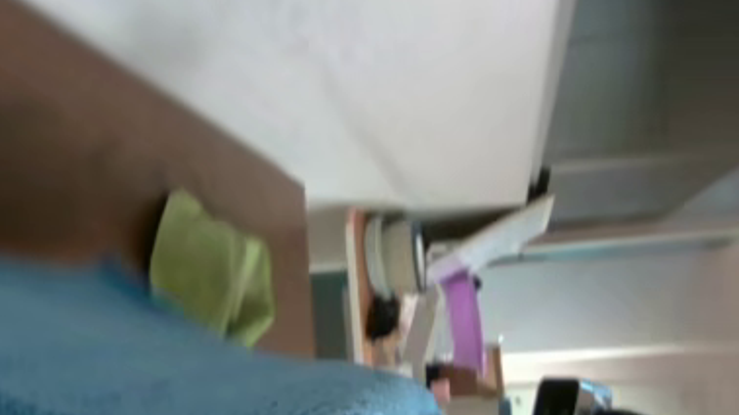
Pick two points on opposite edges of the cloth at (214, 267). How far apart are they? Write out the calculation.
Physical size ≈ 8.9 cm
Opposite edges: (186, 312), (238, 232)
Apparent size = √((238 − 186)² + (312 − 232)²) = 95 px
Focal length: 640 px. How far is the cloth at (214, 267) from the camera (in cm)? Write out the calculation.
Depth = focal length × physical size ÷ apparent size = 640 × 8.9 ÷ 95 = 60.0 cm
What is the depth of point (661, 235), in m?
2.236
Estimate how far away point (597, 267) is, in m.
3.135
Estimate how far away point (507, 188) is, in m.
1.345
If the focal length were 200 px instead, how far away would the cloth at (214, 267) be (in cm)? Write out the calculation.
Depth = focal length × physical size ÷ apparent size = 200 × 8.9 ÷ 95 = 18.7 cm
